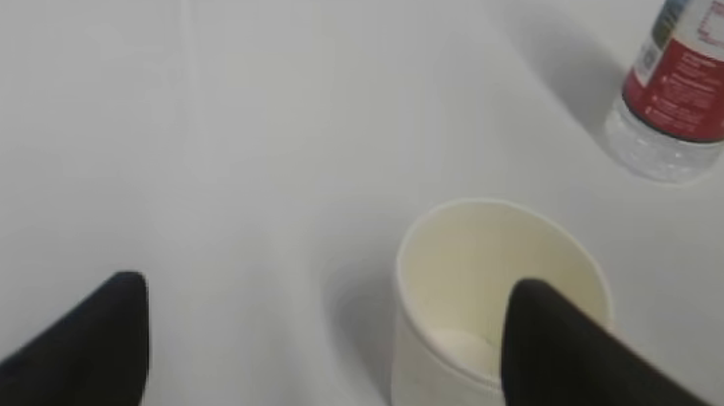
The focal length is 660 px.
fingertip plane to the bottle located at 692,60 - 207 millimetres
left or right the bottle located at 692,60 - right
